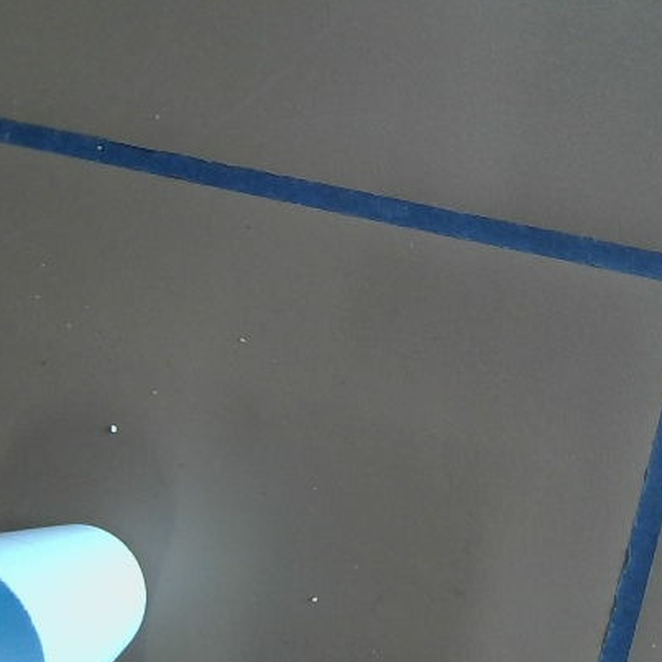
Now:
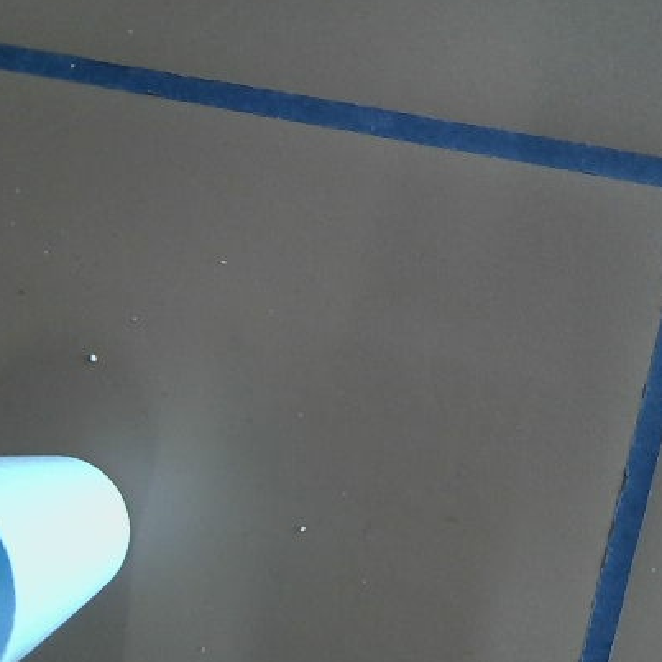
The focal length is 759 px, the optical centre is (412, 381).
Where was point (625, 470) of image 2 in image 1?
[626, 549]
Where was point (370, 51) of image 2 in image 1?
[388, 144]
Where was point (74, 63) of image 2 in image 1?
[101, 145]
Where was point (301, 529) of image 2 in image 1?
[313, 599]
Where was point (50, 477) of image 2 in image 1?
[73, 551]
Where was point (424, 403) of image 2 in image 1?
[435, 480]
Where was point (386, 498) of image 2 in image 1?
[397, 571]
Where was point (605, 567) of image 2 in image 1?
[606, 642]
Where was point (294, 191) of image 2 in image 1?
[313, 274]
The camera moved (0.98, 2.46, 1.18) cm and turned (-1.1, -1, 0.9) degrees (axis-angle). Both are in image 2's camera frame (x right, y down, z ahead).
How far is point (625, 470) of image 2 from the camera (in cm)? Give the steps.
Same point in image 1: (626, 549)
Lens distortion: small
With the camera's turn undone = (626, 549) rotated by (1.1, 1, -0.9) degrees = (642, 531)
Parallax in y = 531 − 470 = 61 px
Pixels from centre = 531 − 381 = 150 px
Depth = (focal length × move down − pixels from centre × move ahead) ÷ parallax = (759 × 2.46 − 150 × 1.18) ÷ 61 = (1867.14 − 177) ÷ 61 = 1690.14 ÷ 61 = 27.7 cm
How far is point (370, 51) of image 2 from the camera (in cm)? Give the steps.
Same point in image 1: (388, 144)
Lens distortion: small
With the camera's turn undone = (388, 144) rotated by (1.1, 1, -0.9) degrees = (397, 128)
Parallax in y = 128 − 51 = 77 px
Pixels from centre = 128 − 381 = -253 px
Depth = (focal length × move down − pixels from centre × move ahead) ÷ parallax = (759 × 2.46 − (-253) × 1.18) ÷ 77 = (1867.14 − (-298.54)) ÷ 77 = 2165.68 ÷ 77 = 28.1 cm
